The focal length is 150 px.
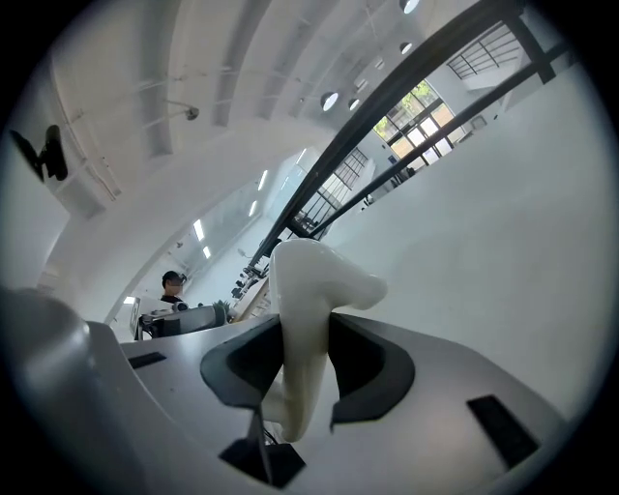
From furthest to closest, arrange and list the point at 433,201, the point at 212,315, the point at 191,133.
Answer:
the point at 191,133, the point at 433,201, the point at 212,315

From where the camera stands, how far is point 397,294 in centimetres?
18.8

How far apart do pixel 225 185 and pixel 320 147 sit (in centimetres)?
393.9

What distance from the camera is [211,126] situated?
2.400 m

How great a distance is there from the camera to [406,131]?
469.1 centimetres

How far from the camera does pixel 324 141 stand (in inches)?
199.24

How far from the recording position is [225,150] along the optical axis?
2.677 m

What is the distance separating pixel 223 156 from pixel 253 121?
1732 mm

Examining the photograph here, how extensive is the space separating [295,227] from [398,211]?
0.759m

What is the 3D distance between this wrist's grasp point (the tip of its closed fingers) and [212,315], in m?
0.100

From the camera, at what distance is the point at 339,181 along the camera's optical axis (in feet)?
16.467

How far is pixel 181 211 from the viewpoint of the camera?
198.5 centimetres

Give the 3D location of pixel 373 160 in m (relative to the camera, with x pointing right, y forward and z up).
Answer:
(2.974, 5.996, 3.892)

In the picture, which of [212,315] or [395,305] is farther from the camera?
[395,305]

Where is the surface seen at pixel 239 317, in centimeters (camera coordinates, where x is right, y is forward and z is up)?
(-73.6, 134.7, -76.6)

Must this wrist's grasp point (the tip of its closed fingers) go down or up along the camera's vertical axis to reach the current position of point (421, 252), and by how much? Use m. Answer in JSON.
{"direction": "up", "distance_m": 0.039}

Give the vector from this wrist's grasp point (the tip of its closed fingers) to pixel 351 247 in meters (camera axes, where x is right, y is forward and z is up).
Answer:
(0.127, 0.308, 0.042)

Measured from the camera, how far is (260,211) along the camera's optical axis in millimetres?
6556

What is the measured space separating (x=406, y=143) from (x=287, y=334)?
791.7cm

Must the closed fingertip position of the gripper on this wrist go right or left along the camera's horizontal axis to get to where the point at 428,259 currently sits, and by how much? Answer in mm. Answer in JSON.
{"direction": "right", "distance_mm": 181}

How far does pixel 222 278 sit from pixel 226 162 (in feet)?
15.982

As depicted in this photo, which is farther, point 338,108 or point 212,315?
point 338,108

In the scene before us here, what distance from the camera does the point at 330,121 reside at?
535.4 centimetres

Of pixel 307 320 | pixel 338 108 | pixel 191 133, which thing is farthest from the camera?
pixel 338 108

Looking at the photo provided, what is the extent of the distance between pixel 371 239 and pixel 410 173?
24.373ft

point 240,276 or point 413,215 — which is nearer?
point 413,215

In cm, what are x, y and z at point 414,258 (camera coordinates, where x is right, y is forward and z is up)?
(16.6, 20.4, -2.3)
